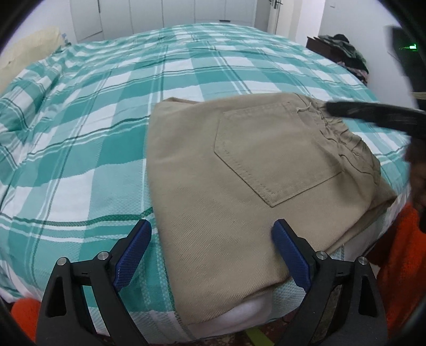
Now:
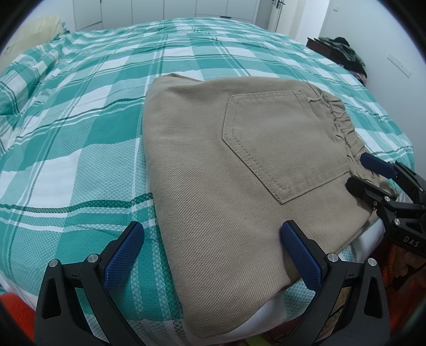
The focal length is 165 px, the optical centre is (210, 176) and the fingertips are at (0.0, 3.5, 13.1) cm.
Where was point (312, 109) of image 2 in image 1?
[301, 118]
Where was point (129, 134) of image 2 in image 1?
[136, 155]
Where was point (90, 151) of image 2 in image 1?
[102, 171]
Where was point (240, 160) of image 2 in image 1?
[230, 169]
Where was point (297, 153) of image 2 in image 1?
[285, 160]
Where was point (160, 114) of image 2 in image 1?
[160, 138]
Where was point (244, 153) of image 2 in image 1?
[234, 163]
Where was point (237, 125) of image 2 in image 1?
[227, 139]
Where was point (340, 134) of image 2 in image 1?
[333, 136]
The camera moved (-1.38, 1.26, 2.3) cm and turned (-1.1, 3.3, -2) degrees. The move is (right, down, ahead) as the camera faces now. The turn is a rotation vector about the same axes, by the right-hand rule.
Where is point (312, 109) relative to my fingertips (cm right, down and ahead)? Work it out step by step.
Match in image 1: (301, 118)
Lens distortion: too large to triangulate
Depth by eye ≈ 16.2 cm
Right of the camera ≈ 12.5 cm
Down from the camera ≈ -8.2 cm
From the fingertips = (right, down, depth) - fingertips = (12.5, -8.2, 16.2) - (0.0, 3.5, 13.1) = (12.5, -11.7, 3.1) cm
If I closed now, would that point be between the fingertips? no
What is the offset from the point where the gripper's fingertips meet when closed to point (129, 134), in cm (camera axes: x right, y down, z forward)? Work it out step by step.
Match in image 1: (136, 155)
Lens distortion: too large to triangulate
Depth by eye ≈ 16.6 cm
Right of the camera ≈ -9.3 cm
Down from the camera ≈ -4.7 cm
From the fingertips = (right, down, depth) - fingertips = (-9.3, -4.7, 16.6) - (0.0, 3.5, 13.1) = (-9.3, -8.2, 3.5) cm
If I closed now, would that point be between the fingertips? no
